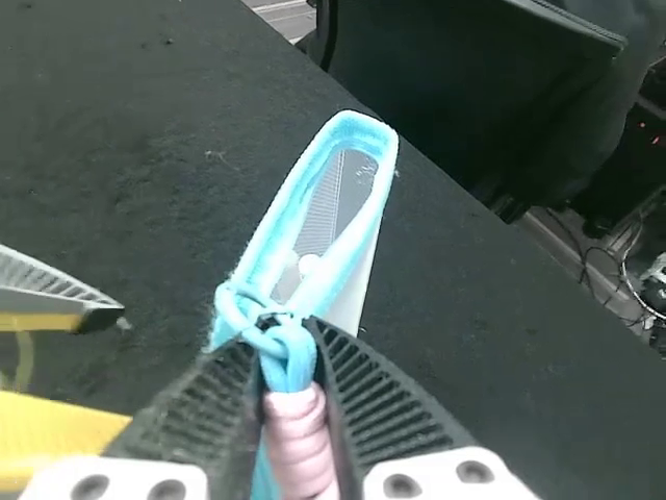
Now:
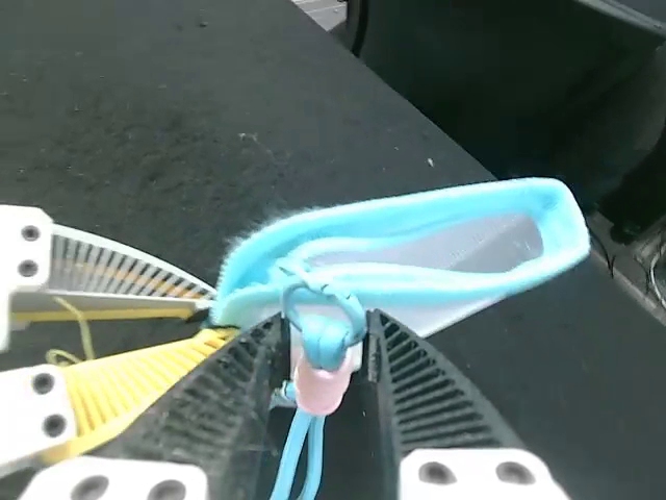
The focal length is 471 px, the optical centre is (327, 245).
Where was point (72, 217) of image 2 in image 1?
[37, 244]
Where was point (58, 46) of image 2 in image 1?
[21, 71]
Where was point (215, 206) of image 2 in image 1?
[183, 227]
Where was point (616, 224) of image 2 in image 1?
[588, 220]
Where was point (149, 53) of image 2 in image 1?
[113, 75]
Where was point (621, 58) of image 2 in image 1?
[578, 65]
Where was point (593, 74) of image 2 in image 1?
[552, 81]
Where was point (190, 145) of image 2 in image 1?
[157, 166]
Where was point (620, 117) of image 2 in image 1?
[580, 121]
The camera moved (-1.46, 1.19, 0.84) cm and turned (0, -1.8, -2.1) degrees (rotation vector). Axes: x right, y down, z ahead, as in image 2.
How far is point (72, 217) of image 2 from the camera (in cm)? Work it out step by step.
In image 1: (37, 244)
Lens distortion: small
With the camera's turn undone = (37, 244) rotated by (0, 1.8, 2.1) degrees = (57, 234)
Shift in y = 234 - 217 = 17 px
Pixels from centre = 234 - 245 = -11 px
Depth = (focal length * move down - pixels from centre * move ahead) / shift = (471 * 1.19 - (-11) * 0.84) / 17 = (560.49 - (-9.24)) / 17 = 569.73 / 17 = 33.5 cm
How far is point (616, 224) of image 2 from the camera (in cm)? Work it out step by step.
In image 1: (588, 220)
Lens distortion: small
With the camera's turn undone = (588, 220) rotated by (0, 1.8, 2.1) degrees = (608, 230)
Shift in x = 608 - 616 = -8 px, too small to triangulate
Estimated depth: about 130.1 cm
